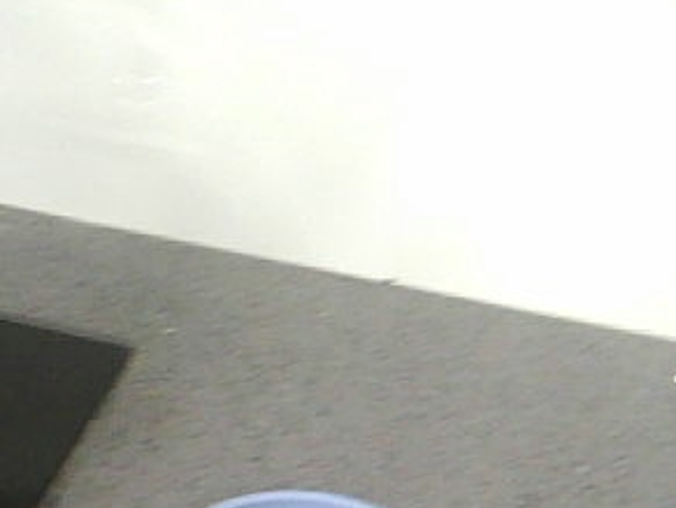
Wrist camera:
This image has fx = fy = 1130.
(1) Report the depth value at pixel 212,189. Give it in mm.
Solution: 592 millimeters
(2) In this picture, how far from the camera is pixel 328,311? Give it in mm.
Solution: 558 millimeters
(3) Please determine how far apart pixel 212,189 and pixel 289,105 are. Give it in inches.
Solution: 2.5 inches
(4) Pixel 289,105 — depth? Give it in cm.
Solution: 56.1 centimeters
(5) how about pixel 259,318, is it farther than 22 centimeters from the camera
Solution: yes
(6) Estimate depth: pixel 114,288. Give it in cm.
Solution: 55.3 centimeters
